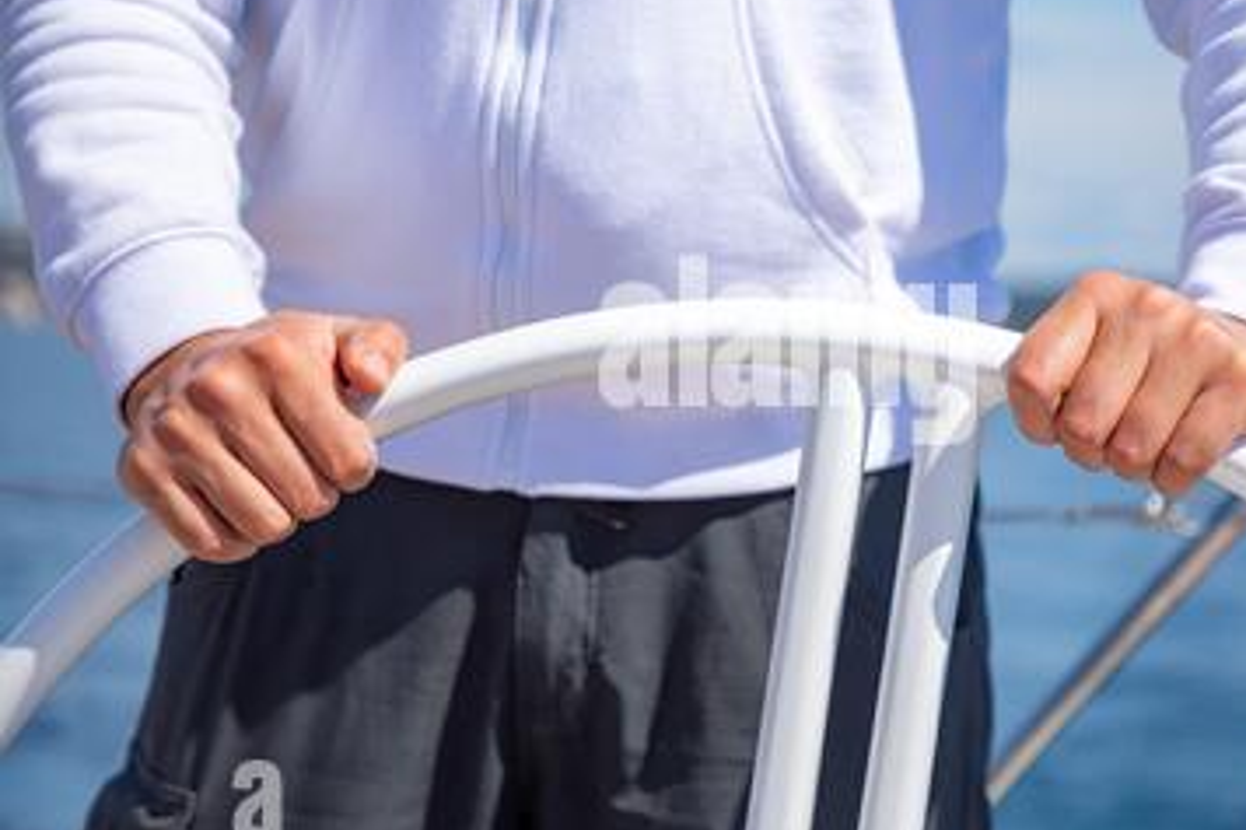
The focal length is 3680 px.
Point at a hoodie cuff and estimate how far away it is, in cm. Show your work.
Location: (162, 302)
Edge pixels: (82, 344), (250, 257)
Apparent size = √((250 - 82)² + (344 - 257)²) = 189 px
True size ≈ 8.2 cm
Distance = focal length · true size / apparent size = 3680 · 8.2 / 189 = 159.7 cm
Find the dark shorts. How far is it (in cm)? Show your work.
Location: (509, 695)
Edge pixels: (138, 730), (985, 660)
Apparent size = √((985 - 138)² + (730 - 660)²) = 850 px
True size ≈ 41.4 cm
Distance = focal length · true size / apparent size = 3680 · 41.4 / 850 = 179.2 cm
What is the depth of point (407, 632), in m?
1.785
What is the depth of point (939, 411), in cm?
141.1
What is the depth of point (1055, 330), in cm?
142.8
